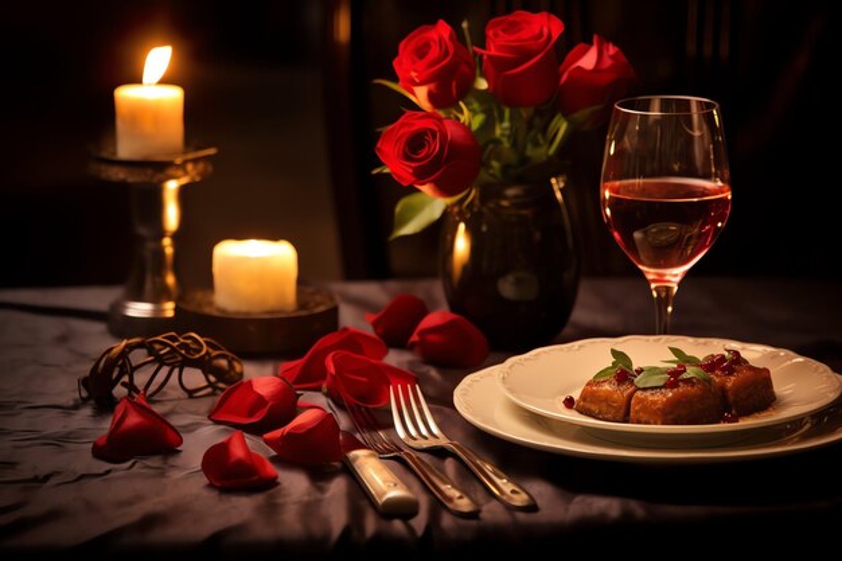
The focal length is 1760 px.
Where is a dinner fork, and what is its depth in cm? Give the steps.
Position in the image: (440, 440)
Endpoints: (389, 397), (530, 509)
Apparent size = √((530 - 389)² + (509 - 397)²) = 180 px
Physical size ≈ 11.6 cm
Distance from the camera = focal length × physical size / apparent size = 1760 × 11.6 / 180 = 113.4 cm
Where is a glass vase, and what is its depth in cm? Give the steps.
Position in the image: (511, 263)
Endpoints: (505, 184), (518, 350)
Apparent size = √((518 - 505)² + (350 - 184)²) = 167 px
Physical size ≈ 12.8 cm
Distance from the camera = focal length × physical size / apparent size = 1760 × 12.8 / 167 = 134.9 cm
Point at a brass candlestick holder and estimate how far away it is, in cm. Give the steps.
Position in the image: (151, 234)
Endpoints: (141, 335), (158, 158)
Apparent size = √((158 - 141)² + (335 - 158)²) = 178 px
Physical size ≈ 14.4 cm
Distance from the camera = focal length × physical size / apparent size = 1760 × 14.4 / 178 = 142.4 cm
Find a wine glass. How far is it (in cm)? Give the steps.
Position in the image: (665, 187)
Endpoints: (662, 332), (667, 96)
Apparent size = √((667 - 662)² + (332 - 96)²) = 236 px
Physical size ≈ 16.4 cm
Distance from the camera = focal length × physical size / apparent size = 1760 × 16.4 / 236 = 122.3 cm
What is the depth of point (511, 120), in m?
1.335
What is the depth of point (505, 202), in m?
1.347
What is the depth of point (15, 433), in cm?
115.9
